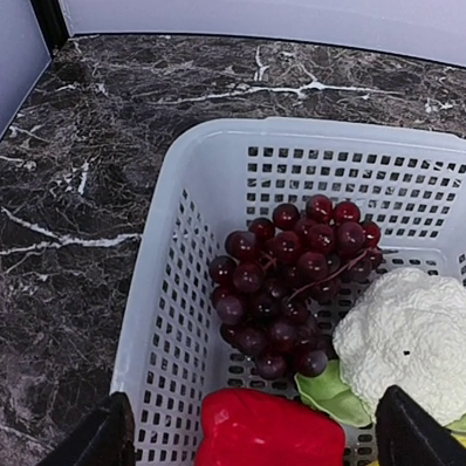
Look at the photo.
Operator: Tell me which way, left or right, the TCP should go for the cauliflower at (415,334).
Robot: Right, judging by the image.
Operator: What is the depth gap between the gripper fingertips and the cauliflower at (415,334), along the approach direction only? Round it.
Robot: 10 centimetres from the fingertips.
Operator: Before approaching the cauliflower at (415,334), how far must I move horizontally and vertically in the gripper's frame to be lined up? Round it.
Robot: It's 9 centimetres right and 7 centimetres down in the gripper's frame.
